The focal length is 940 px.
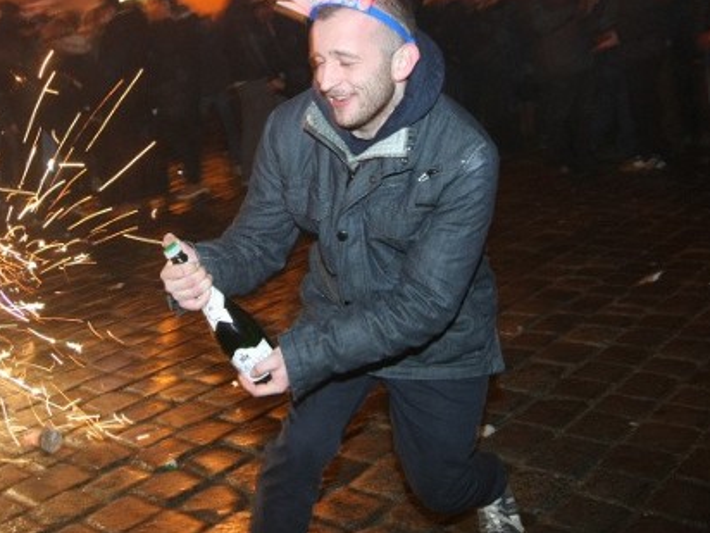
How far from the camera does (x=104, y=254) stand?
8.33 m

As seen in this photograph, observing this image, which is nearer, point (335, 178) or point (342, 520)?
point (335, 178)

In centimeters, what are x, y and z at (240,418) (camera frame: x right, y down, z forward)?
(-58, 75, 475)

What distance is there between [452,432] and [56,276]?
5.47m

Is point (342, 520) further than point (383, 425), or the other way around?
point (383, 425)

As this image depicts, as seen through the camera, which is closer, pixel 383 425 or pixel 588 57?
pixel 383 425

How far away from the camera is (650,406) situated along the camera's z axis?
4.56 metres

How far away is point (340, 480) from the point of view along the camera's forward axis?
4.10 metres

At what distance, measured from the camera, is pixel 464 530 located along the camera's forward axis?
367cm

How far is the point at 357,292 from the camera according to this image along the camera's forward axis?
2858 millimetres

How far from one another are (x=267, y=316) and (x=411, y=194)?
3636mm

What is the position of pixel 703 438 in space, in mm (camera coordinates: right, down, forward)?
(1455, 716, 4214)

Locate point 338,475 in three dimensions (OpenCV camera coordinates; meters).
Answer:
(-0.08, 0.89, 4.15)

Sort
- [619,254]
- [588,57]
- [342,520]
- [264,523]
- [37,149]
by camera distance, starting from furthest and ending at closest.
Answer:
[37,149] > [588,57] > [619,254] > [342,520] > [264,523]

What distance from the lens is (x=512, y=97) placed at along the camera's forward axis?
10.3 meters

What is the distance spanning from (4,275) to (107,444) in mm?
3833

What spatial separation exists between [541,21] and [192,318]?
481 centimetres

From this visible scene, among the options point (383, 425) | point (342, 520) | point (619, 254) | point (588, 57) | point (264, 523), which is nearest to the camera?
point (264, 523)

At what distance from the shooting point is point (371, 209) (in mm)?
2796

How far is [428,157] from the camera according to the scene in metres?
2.72

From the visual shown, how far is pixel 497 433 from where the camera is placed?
173 inches

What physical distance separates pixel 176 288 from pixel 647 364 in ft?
10.2

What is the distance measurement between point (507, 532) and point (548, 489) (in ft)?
1.62
